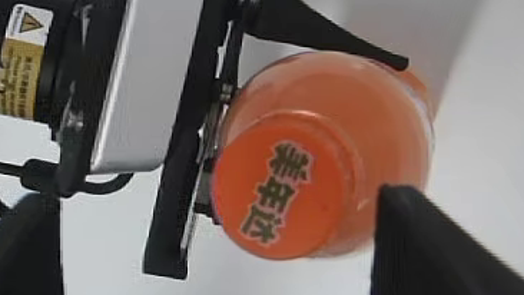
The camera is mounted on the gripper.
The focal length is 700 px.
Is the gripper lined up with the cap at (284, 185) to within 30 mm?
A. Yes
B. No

A

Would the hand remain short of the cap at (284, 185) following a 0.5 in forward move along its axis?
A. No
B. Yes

B

